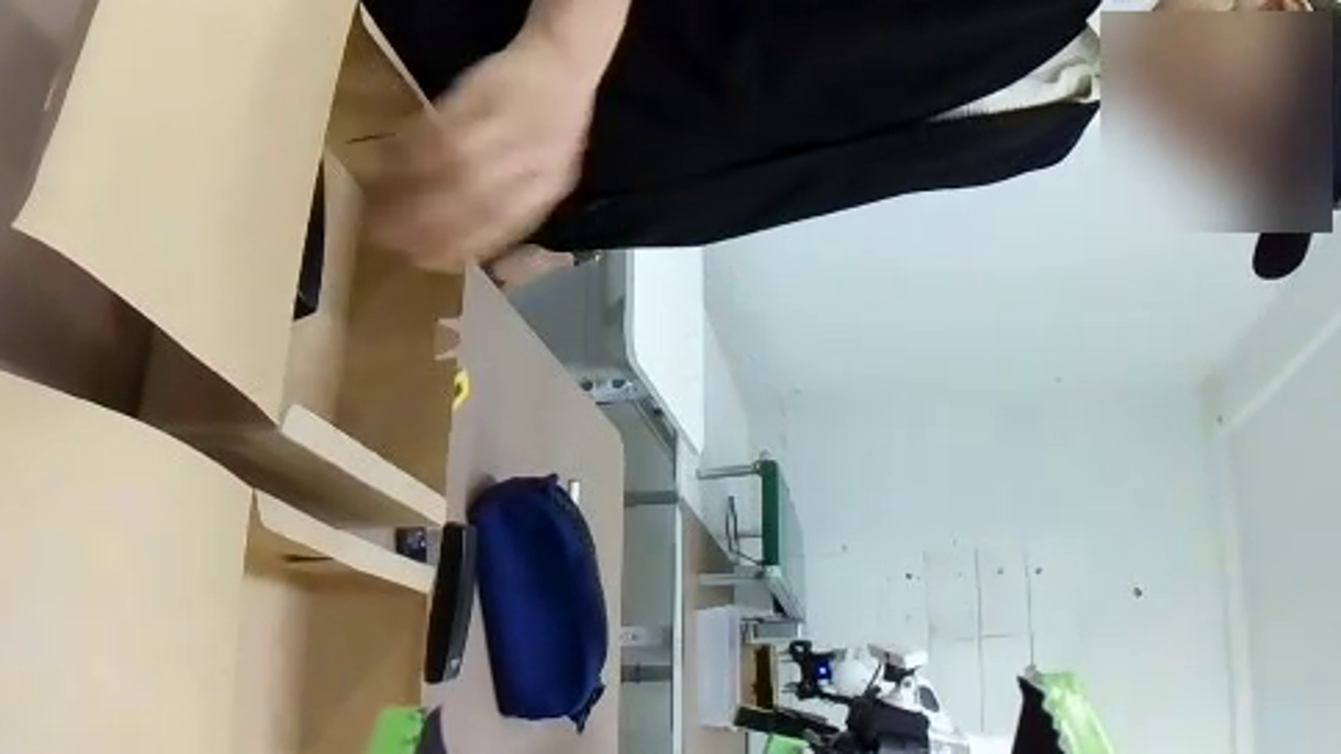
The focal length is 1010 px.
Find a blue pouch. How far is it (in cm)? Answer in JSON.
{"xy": [547, 622], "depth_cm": 88.2}
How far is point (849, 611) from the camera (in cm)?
338.9
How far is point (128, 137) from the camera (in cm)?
28.5
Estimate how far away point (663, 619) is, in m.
2.066
